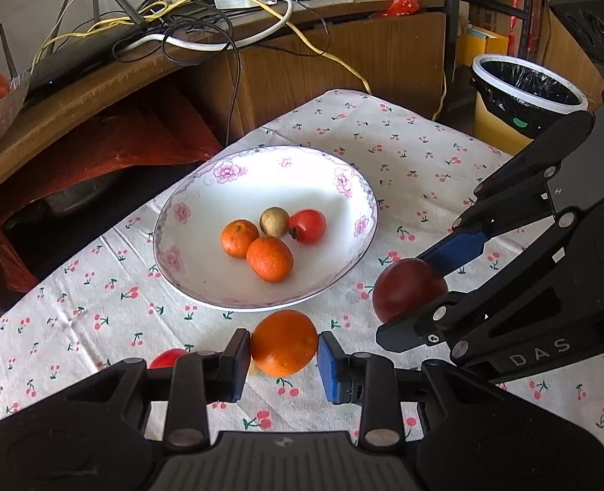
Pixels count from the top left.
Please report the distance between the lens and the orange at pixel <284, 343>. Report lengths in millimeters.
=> 140 millimetres.
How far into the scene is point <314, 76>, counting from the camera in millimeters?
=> 404 millimetres.
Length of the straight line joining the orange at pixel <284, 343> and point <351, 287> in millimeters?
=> 113 millimetres.
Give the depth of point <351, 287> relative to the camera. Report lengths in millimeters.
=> 244 millimetres.
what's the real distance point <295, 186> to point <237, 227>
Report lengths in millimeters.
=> 83 millimetres.
